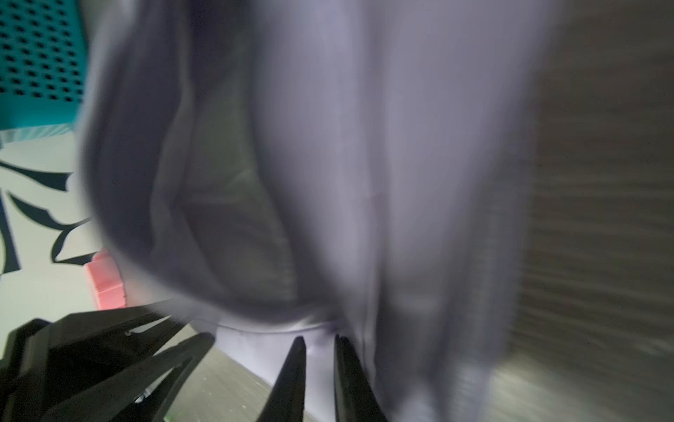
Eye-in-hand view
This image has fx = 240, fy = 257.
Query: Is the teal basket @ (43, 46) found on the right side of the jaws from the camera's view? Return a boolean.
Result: false
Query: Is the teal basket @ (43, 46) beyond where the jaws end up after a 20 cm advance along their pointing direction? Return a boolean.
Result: true
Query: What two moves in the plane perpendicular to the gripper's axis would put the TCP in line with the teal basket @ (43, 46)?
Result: left 32.9 cm, then up 12.8 cm
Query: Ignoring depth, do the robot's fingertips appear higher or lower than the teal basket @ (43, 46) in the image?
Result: lower
